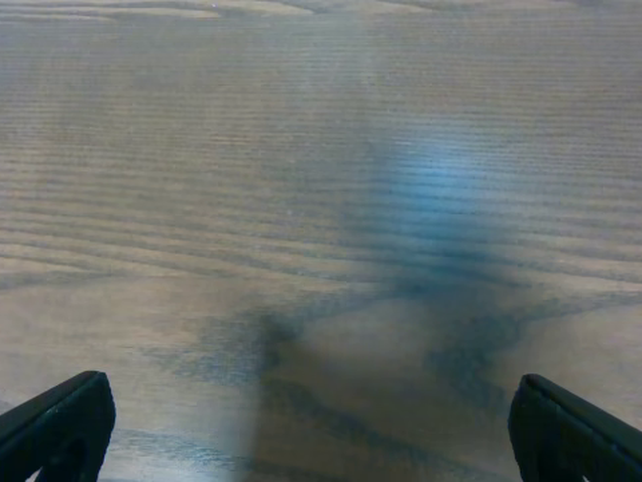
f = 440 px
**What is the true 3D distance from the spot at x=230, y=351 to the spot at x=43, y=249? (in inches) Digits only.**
4.4

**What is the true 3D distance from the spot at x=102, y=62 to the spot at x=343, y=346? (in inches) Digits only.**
9.1

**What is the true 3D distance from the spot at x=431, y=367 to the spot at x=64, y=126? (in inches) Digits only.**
9.4

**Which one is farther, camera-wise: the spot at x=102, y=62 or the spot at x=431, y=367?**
spot at x=102, y=62

